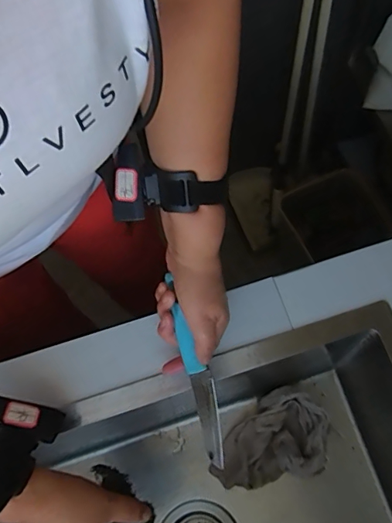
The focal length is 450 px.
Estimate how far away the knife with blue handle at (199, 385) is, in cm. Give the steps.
Opposite edges: (176, 302), (222, 469)
Actual span ≈ 17.1 cm
Span in pixels = √((222 - 176)² + (469 - 302)²) = 173 px
Distance = focal length · actual span / span in pixels = 450 · 17.1 / 173 = 44.5 cm
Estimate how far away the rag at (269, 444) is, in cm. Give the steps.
Opposite edges: (209, 466), (325, 466)
Actual span ≈ 15.4 cm
Span in pixels = 325 - 209 = 116 px
Distance = focal length · actual span / span in pixels = 450 · 15.4 / 116 = 59.7 cm
